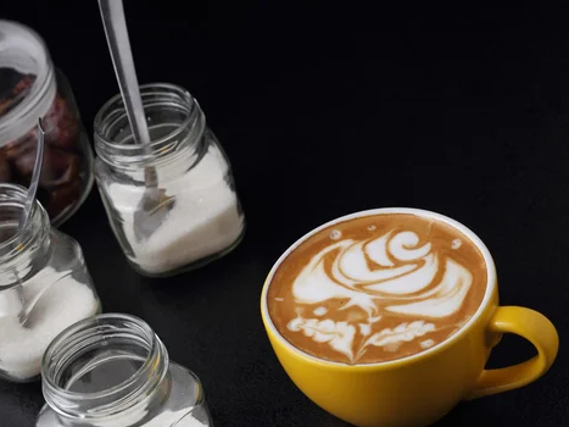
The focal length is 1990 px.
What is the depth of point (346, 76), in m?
1.079
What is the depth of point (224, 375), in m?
0.910
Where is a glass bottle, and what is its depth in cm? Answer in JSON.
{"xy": [7, 279], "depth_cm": 91.8}
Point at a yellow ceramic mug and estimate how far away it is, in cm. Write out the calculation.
Location: (427, 369)
Endpoints: (293, 381), (558, 339)
Size in pixels = √((558 − 293)² + (381 − 339)²) = 268 px
Real size ≈ 11.0 cm
Distance = focal length × real size / size in pixels = 1990 × 11.0 / 268 = 81.7 cm
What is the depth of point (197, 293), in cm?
95.9
